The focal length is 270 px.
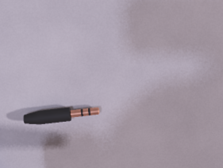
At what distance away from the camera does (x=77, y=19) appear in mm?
124

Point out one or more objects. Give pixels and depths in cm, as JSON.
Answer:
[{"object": "plug", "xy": [57, 116], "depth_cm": 12.6}]

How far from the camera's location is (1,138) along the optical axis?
0.134 meters

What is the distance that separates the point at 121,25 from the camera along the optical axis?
125 mm

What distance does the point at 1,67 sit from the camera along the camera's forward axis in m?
0.127

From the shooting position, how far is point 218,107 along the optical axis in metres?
0.135

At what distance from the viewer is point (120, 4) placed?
0.123 m

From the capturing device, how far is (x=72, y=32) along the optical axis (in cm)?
12.5
